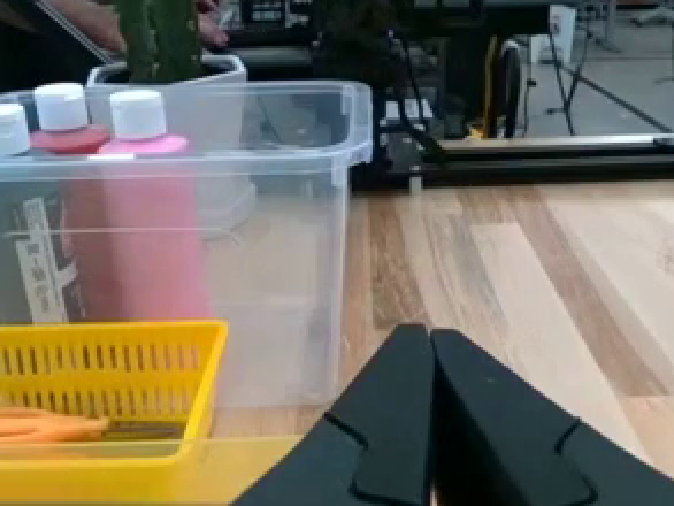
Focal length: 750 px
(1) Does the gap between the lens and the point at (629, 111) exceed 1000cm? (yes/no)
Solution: no
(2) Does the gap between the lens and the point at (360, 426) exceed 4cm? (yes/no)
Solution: yes
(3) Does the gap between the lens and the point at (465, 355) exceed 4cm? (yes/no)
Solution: yes
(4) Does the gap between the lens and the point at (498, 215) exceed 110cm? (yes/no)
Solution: no
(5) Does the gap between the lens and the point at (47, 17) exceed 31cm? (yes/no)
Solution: yes
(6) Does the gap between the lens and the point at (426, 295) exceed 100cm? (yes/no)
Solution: no
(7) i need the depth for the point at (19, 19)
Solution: 70.9cm
